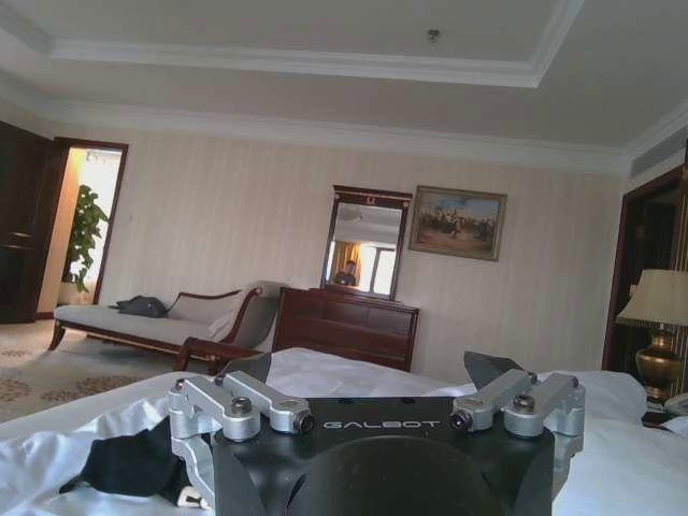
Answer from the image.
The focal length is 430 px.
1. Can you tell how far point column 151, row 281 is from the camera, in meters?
4.082
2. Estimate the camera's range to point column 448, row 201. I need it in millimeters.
3676
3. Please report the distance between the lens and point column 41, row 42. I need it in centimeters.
329.0
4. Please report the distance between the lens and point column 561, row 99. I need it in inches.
111.8
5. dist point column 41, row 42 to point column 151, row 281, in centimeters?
211.5
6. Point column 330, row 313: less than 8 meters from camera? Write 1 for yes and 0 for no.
1
